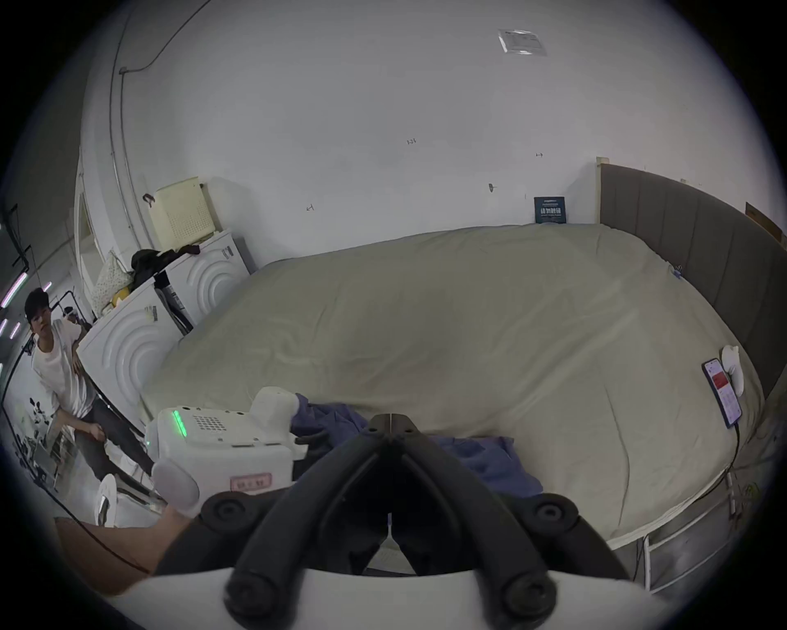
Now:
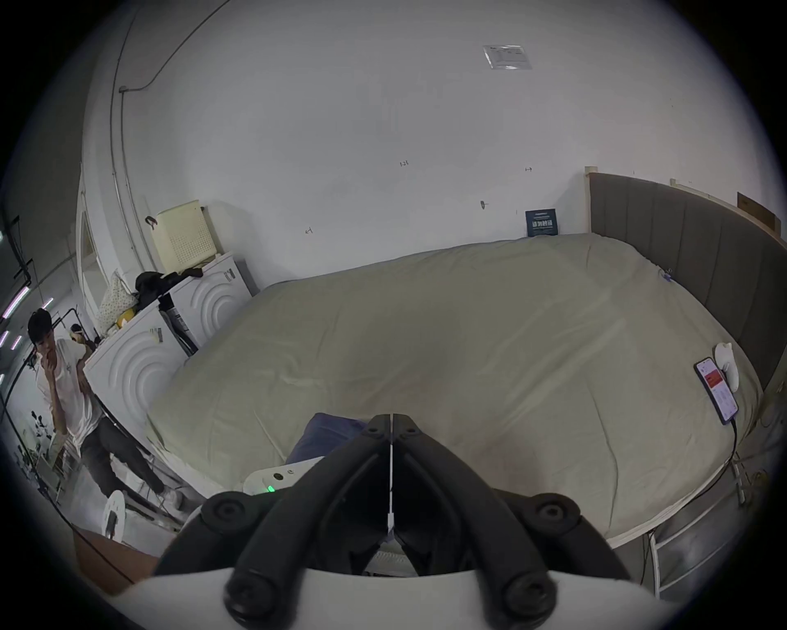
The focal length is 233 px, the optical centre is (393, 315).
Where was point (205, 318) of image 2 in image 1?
[202, 296]
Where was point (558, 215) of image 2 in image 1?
[567, 204]
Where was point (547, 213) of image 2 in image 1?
[556, 201]
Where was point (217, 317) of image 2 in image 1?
[214, 295]
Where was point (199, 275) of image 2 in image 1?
[196, 252]
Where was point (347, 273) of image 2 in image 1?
[348, 251]
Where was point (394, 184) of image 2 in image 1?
[400, 162]
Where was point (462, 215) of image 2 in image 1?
[469, 197]
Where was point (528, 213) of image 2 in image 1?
[536, 199]
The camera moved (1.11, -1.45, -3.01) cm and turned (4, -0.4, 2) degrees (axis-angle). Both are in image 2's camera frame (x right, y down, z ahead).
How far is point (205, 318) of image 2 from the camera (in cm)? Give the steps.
In image 1: (202, 296)
Lens distortion: too large to triangulate
Depth ≈ 107.7 cm
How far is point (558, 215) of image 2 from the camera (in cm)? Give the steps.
In image 1: (567, 204)
Lens distortion: too large to triangulate
Depth ≈ 94.2 cm
